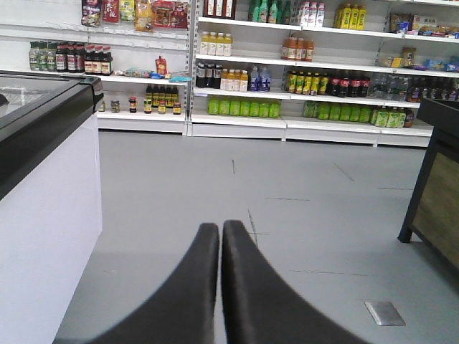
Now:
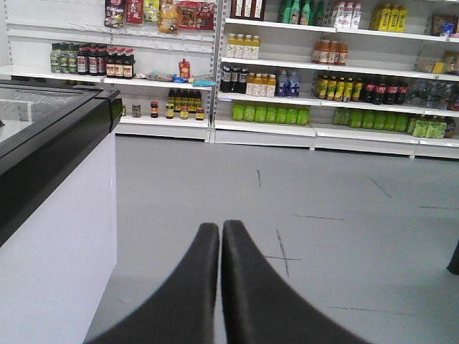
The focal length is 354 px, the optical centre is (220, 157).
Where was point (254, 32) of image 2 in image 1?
[226, 30]
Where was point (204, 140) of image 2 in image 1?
[181, 134]
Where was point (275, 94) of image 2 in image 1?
[248, 89]
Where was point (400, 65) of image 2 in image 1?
[362, 60]
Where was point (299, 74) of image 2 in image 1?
[269, 70]
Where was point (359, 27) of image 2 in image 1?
[323, 25]
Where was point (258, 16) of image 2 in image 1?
[229, 15]
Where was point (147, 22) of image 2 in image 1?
[123, 21]
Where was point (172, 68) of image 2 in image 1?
[149, 65]
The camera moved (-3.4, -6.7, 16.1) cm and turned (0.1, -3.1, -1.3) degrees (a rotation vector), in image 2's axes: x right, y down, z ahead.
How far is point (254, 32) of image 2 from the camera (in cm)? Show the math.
In image 1: (226, 30)
Lens distortion: small
Without the rotation = (226, 30) rotated by (-0.1, 3.1, 1.3) degrees = (248, 31)
Shift in x = 248 − 254 = -6 px, too small to triangulate
Estimated depth ≈ 304.5 cm
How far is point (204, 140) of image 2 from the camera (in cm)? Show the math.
In image 1: (181, 134)
Lens distortion: small
Without the rotation = (181, 134) rotated by (-0.1, 3.1, 1.3) degrees = (201, 134)
Shift in y = 134 − 140 = -6 px, too small to triangulate
Estimated depth ≈ 304.0 cm
